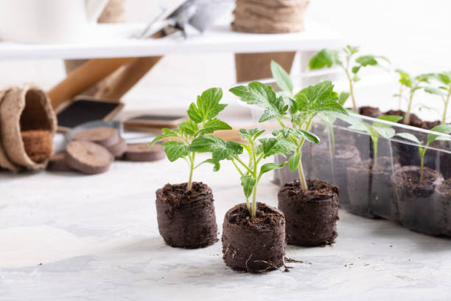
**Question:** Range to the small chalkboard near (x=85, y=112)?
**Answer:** The depth is 83.2 centimetres.

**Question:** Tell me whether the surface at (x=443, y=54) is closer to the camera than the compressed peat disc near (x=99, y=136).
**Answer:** Nope

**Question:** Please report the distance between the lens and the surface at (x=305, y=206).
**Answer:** That's 56.5 centimetres.

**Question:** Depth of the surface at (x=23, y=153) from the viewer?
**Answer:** About 69.8 centimetres.

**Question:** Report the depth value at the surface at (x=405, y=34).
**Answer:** Roughly 99.1 centimetres.

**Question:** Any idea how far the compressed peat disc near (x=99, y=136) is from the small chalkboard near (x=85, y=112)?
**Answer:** Estimated: 8.5 centimetres.

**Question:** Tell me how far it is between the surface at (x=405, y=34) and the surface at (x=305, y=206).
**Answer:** I'd say 47.7 centimetres.

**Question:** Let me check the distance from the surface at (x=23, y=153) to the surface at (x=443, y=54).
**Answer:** It's about 44.9 centimetres.

